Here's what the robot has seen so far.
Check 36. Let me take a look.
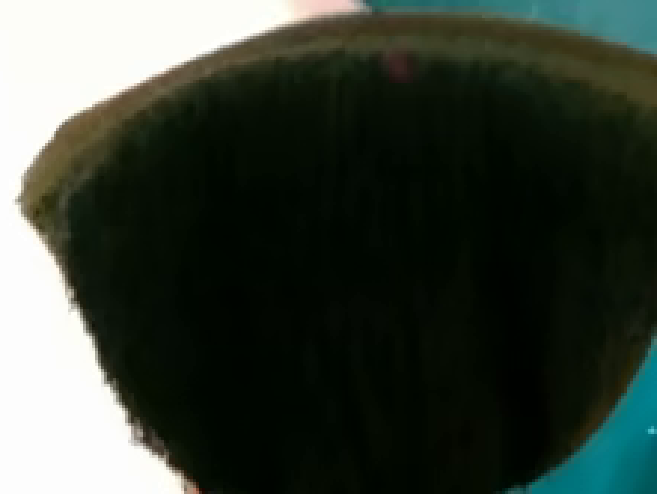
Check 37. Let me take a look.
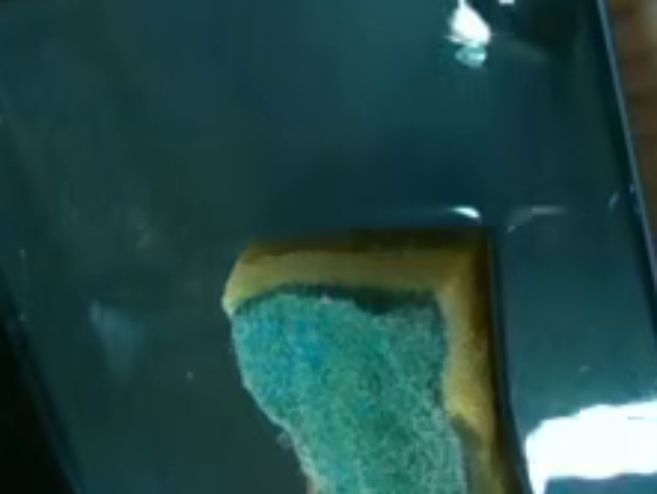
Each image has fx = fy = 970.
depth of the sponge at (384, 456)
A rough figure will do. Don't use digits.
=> twenty-one centimetres
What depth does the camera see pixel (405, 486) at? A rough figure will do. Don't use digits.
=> twenty-one centimetres
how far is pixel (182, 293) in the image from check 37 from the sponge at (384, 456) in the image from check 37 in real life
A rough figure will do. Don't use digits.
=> seven centimetres
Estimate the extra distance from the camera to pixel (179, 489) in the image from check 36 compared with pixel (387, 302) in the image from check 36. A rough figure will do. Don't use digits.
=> twelve centimetres
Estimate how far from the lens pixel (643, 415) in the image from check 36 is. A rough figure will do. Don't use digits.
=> eighteen centimetres
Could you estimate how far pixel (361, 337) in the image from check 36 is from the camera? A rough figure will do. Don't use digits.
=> seven centimetres
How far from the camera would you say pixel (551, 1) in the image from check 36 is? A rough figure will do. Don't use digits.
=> seventeen centimetres
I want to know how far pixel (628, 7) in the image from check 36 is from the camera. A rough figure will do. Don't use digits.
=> seventeen centimetres
